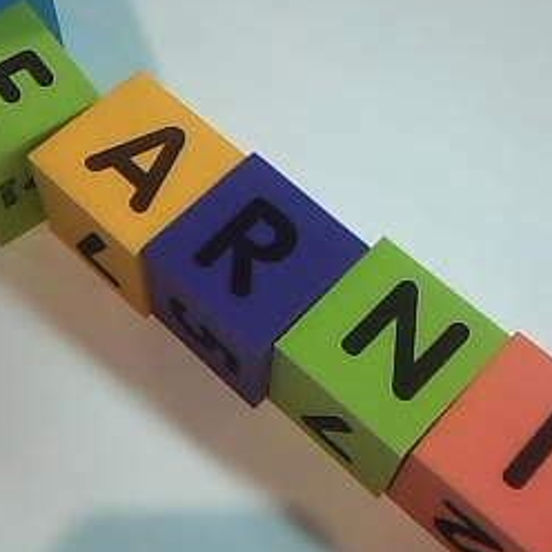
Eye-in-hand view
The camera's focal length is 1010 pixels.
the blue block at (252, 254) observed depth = 30.9 centimetres.
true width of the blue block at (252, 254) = 5.0 centimetres.
